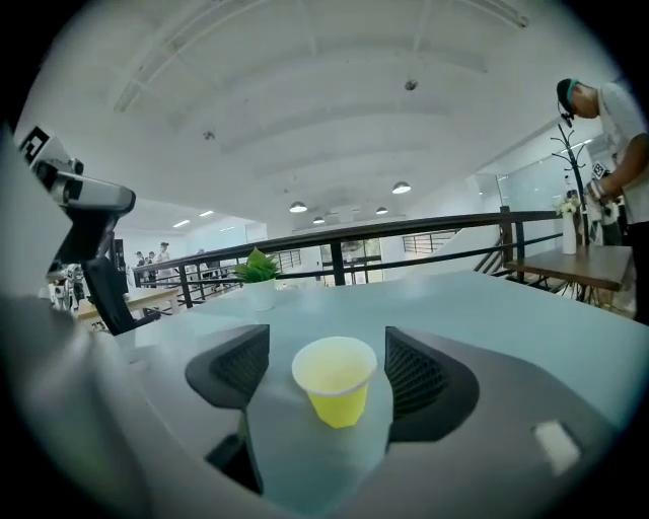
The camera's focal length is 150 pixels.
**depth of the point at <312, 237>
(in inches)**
I'd say 34.1 in.

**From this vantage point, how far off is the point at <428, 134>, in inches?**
That's 119.3 in.

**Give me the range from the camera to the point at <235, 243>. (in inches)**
Roughly 233.5 in from the viewpoint.

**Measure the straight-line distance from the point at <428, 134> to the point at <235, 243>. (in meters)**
Just about 7.701 m.

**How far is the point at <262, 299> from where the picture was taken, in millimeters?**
Close to 459 mm.

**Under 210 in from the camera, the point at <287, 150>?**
yes

